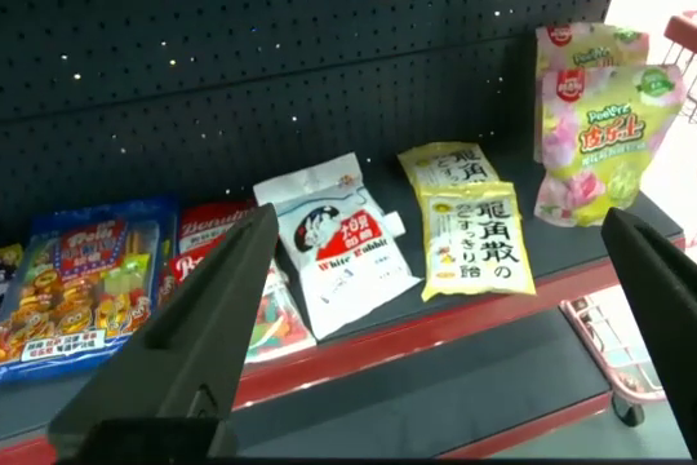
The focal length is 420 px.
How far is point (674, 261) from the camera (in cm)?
10.5
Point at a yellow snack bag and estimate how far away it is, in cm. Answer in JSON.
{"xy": [473, 237], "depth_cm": 53.0}
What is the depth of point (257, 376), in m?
0.437
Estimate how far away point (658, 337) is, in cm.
10.1
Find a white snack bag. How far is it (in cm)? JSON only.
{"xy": [336, 233], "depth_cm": 50.9}
